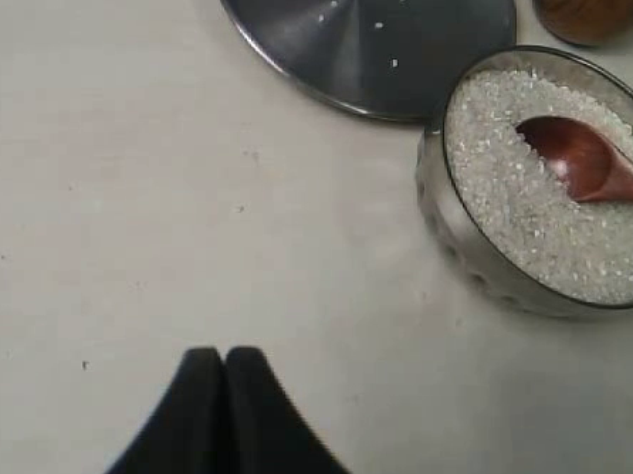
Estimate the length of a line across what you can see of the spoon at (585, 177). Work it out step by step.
Physical size ≈ 3.3 cm
Endpoints: (571, 196), (612, 144)
Apparent size = √((612 - 571)² + (196 - 144)²) = 66 px
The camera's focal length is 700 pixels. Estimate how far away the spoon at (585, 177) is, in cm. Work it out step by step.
Distance from the camera = focal length × physical size / apparent size = 700 × 3.3 / 66 = 35.0 cm
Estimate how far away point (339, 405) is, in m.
0.326
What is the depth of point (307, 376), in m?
0.328
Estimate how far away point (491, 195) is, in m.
0.327
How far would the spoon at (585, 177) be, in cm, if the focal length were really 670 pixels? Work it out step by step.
Distance from the camera = focal length × physical size / apparent size = 670 × 3.3 / 66 = 33.5 cm
